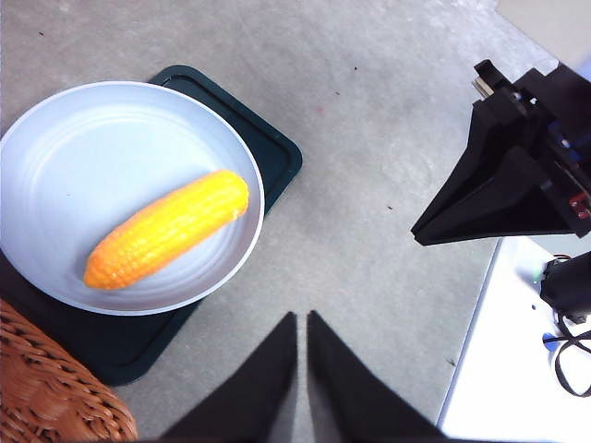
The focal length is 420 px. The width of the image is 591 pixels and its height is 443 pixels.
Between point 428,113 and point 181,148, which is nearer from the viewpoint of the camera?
point 181,148

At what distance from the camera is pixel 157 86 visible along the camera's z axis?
375mm

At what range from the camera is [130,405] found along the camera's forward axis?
0.979ft

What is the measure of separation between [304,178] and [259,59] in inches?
6.02

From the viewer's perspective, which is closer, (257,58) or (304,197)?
(304,197)

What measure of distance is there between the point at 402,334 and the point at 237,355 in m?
0.157

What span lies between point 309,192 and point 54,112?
0.231m

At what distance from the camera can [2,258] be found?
30.6cm

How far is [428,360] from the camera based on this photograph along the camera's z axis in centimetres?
39.4

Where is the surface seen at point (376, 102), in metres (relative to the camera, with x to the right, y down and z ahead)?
(0.089, -0.144, 0.508)

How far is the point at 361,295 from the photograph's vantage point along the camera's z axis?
39.7 cm

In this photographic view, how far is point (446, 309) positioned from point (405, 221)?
99 mm

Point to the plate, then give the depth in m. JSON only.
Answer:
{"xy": [56, 148], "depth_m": 0.345}

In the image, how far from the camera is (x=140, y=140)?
378 mm

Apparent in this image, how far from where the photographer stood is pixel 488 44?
64.1 cm

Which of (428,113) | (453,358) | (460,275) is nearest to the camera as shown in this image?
(453,358)

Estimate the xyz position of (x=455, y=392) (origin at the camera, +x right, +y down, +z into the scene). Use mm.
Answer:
(142, 158, 390)

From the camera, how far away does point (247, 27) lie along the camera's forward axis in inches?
19.08
